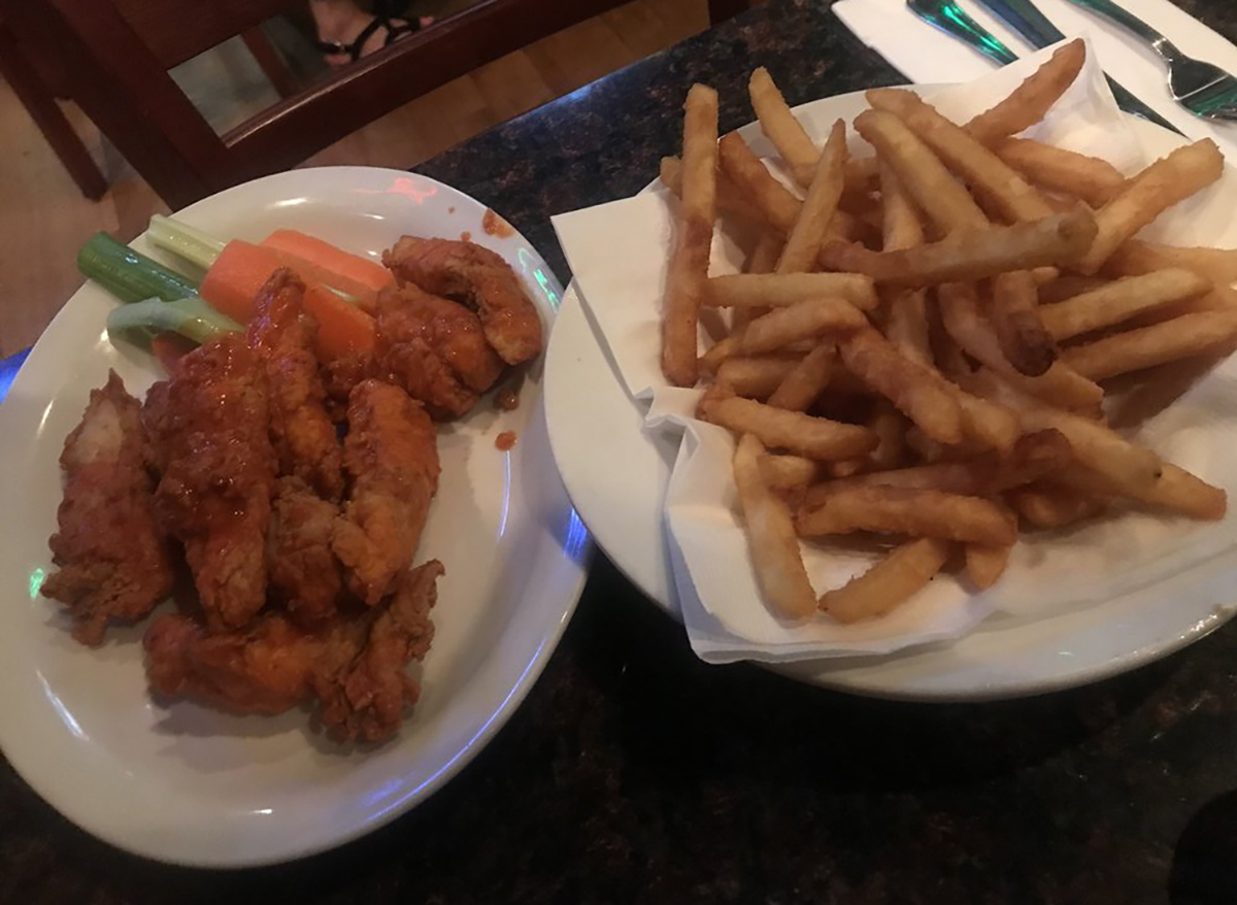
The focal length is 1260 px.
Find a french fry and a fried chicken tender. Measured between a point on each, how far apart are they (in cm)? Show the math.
French fry: pixel (692, 237), depth: about 43.7 cm
Fried chicken tender: pixel (304, 662), depth: about 45.2 cm
Gap across the image: about 20.4 cm
Depth gap = 45.2 - 43.7 = 1.5 cm
Total distance = sqrt(gap across the image^2 + depth gap^2) = sqrt(20.4^2 + 1.5^2) = 20.5 cm
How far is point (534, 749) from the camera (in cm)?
44.3
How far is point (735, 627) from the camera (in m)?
0.376
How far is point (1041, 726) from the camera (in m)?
0.418
